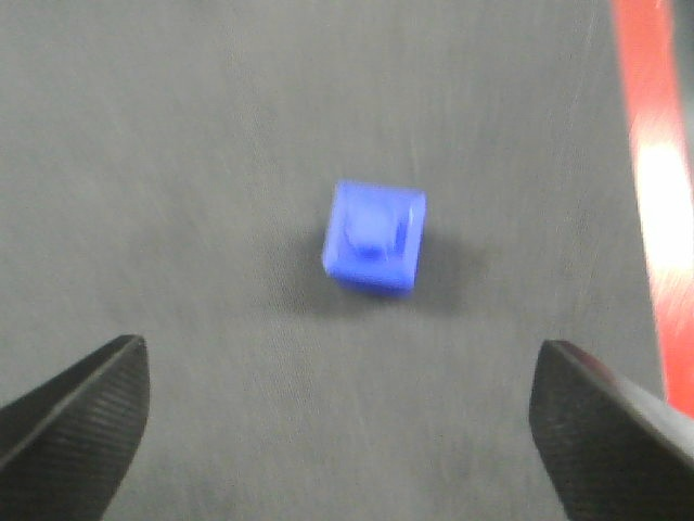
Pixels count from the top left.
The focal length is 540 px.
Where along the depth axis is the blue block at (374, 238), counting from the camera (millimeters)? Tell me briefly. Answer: Around 241mm.
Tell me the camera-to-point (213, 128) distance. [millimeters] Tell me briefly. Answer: Approximately 356mm.
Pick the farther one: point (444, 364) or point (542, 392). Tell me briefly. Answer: Point (444, 364) is farther.
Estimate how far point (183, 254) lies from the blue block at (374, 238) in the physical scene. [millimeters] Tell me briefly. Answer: They're about 153mm apart.
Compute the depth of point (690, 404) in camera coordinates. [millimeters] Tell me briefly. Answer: I'd estimate 295mm.
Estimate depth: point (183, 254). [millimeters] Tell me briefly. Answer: I'd estimate 341mm.
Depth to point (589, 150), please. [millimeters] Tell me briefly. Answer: Close to 325mm.
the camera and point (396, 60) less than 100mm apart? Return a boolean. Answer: false
